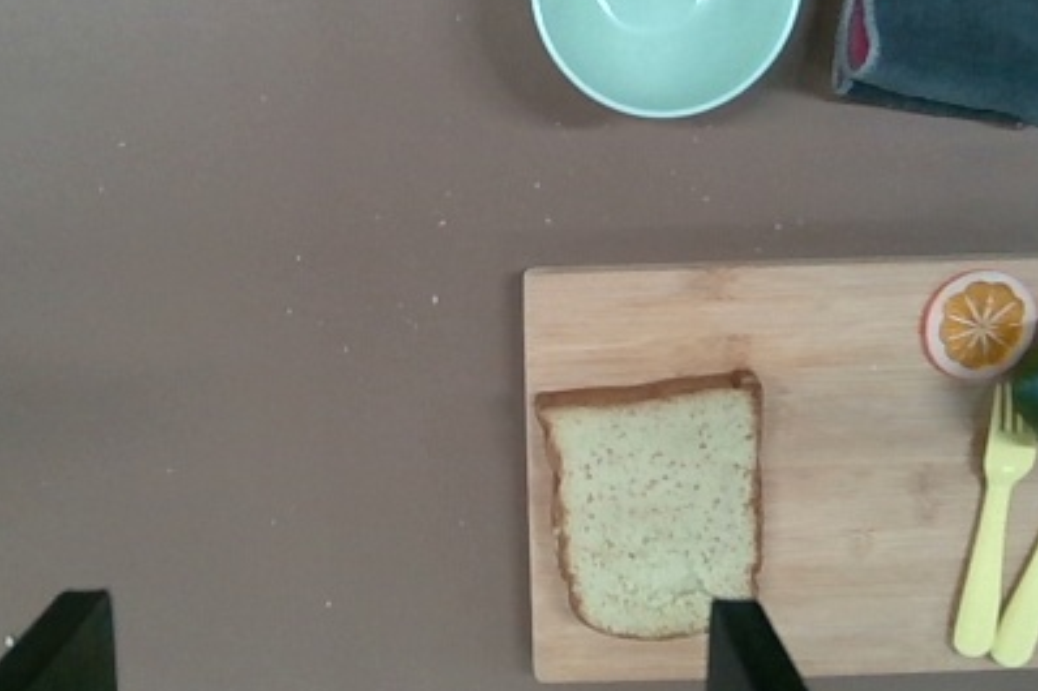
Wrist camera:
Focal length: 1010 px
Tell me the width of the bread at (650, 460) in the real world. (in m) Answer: Something like 0.107 meters.
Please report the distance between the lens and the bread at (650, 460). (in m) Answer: 0.522 meters.
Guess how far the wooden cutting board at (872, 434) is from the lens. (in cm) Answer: About 53.1 centimeters from the camera.
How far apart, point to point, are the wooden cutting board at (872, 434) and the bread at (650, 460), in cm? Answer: The distance is about 11.9 centimeters.
